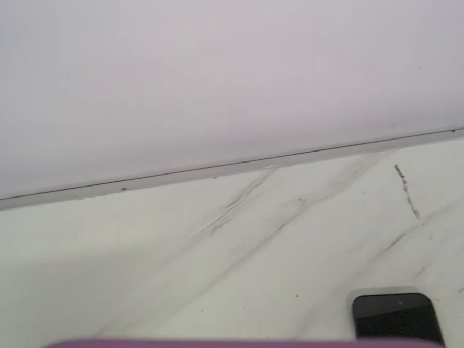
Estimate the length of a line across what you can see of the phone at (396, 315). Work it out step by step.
True size ≈ 7.2 cm
Edges: (352, 312), (437, 319)
Size in pixels = sqrt((437 - 352)^2 + (319 - 312)^2) = 85 px
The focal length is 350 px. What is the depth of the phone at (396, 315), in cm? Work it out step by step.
Distance = focal length * true size / size in pixels = 350 * 7.2 / 85 = 29.6 cm
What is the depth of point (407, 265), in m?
0.35
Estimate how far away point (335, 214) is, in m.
0.39
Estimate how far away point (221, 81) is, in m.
0.38
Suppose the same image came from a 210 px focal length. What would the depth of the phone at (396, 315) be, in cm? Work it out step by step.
Distance = focal length * true size / size in pixels = 210 * 7.2 / 85 = 17.8 cm
